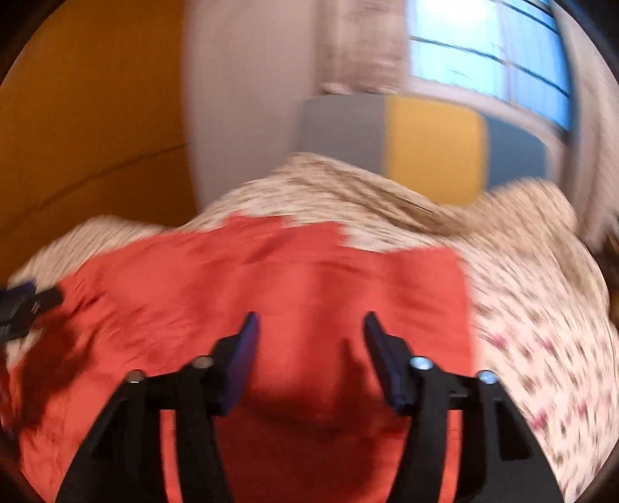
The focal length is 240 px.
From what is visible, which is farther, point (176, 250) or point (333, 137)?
point (333, 137)

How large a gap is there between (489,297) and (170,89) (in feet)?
6.196

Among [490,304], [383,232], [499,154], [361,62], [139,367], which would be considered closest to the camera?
[139,367]

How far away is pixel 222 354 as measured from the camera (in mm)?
84

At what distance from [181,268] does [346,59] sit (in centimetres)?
104.6

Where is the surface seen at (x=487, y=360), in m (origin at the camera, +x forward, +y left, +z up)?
(0.174, -0.179, -0.102)

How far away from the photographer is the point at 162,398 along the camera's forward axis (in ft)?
0.197

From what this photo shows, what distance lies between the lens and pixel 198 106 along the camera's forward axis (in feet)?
4.031

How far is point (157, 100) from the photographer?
1.041m

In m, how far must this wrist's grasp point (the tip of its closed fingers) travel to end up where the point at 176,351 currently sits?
0.131

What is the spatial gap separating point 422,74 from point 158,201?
1803 mm

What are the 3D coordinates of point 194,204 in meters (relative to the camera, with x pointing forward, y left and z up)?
(1.666, 0.900, 0.422)

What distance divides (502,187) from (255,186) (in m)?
0.893

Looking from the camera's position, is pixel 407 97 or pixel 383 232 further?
pixel 407 97

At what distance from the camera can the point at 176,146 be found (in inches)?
53.05

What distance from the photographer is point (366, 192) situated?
0.785 meters

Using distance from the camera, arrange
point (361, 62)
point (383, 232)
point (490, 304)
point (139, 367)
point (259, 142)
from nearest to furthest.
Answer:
point (139, 367)
point (490, 304)
point (383, 232)
point (361, 62)
point (259, 142)

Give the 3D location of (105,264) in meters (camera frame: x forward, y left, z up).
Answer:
(0.264, 0.312, -0.009)

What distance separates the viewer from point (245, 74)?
3.395 feet

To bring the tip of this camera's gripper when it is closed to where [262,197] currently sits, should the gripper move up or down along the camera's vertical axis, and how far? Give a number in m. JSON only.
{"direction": "up", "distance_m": 0.216}

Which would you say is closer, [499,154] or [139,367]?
[139,367]

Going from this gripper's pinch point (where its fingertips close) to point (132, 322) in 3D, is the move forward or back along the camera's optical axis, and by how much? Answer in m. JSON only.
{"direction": "forward", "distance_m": 0.054}

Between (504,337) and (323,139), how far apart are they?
0.851 m

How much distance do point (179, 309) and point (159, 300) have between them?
3.2 centimetres

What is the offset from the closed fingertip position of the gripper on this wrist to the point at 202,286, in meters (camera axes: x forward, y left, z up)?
(0.104, 0.115, 0.007)

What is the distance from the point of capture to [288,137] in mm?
1170

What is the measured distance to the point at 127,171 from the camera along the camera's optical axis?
3.342 feet
